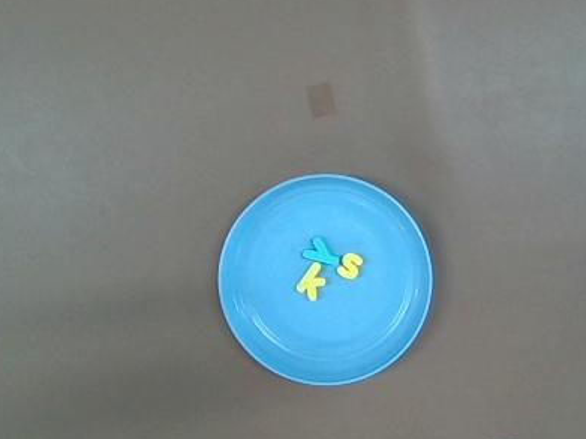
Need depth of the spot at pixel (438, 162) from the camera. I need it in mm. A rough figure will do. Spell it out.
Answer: Five hundred thirty-nine millimetres
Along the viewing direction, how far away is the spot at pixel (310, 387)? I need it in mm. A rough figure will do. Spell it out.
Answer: Five hundred sixty-eight millimetres
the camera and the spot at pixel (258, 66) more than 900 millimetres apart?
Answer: No
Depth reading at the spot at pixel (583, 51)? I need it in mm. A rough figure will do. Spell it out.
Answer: Five hundred seventeen millimetres
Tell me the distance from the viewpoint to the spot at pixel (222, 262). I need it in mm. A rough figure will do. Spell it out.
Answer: Five hundred forty-six millimetres
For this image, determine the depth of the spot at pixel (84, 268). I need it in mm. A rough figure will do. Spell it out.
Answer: Five hundred eighty-six millimetres
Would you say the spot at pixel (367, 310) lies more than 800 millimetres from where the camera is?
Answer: No
